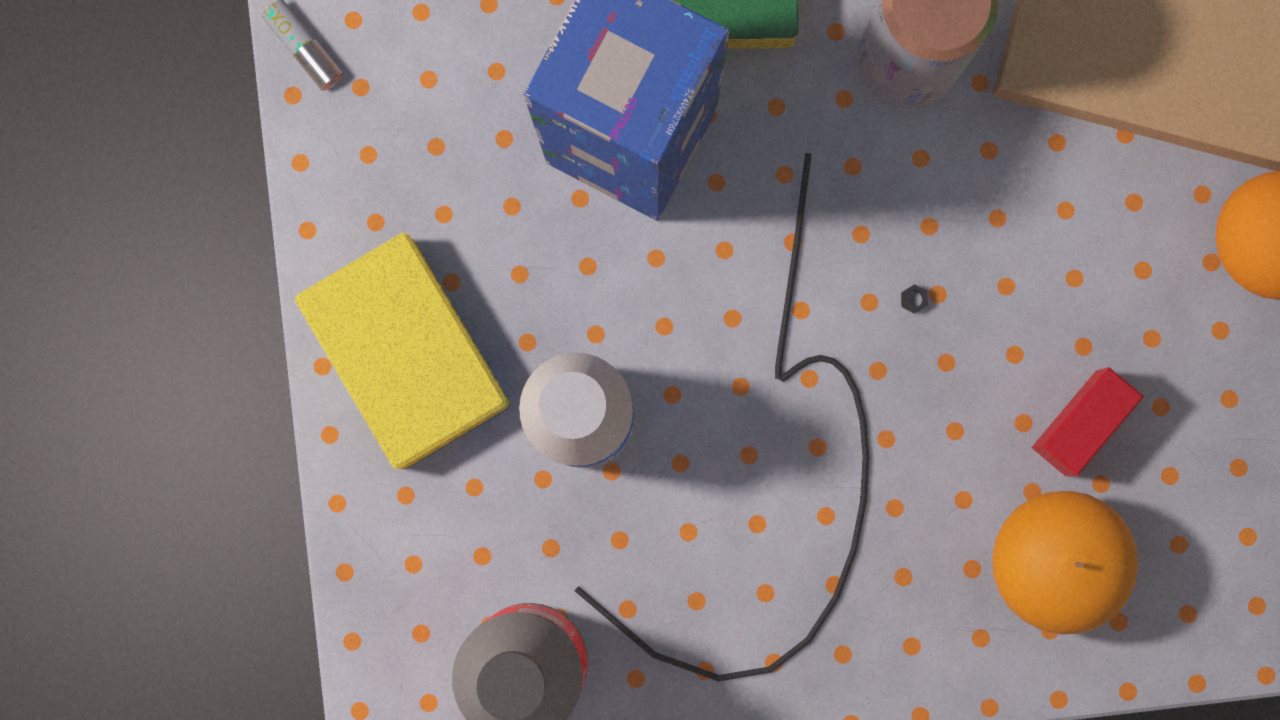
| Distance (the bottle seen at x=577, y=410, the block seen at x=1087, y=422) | 11 inches |
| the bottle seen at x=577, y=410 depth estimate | 39 inches |
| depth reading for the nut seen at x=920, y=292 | 45 inches |
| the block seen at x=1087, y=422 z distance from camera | 43 inches |
